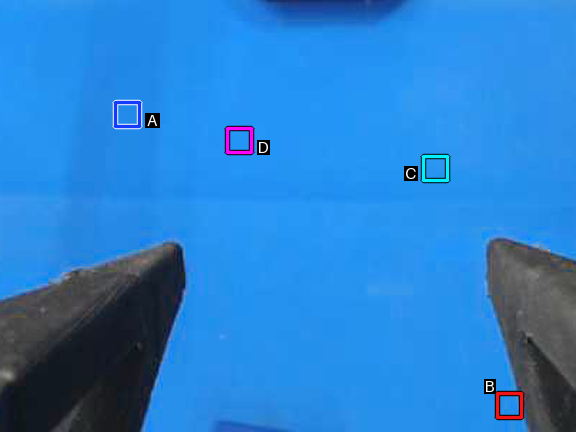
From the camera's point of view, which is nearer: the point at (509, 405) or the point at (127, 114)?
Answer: the point at (509, 405)
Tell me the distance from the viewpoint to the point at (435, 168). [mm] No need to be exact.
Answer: 572 millimetres
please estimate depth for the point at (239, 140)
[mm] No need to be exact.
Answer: 589 millimetres
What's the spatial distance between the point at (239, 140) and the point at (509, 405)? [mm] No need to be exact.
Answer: 235 millimetres
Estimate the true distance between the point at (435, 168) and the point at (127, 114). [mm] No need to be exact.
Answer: 200 millimetres
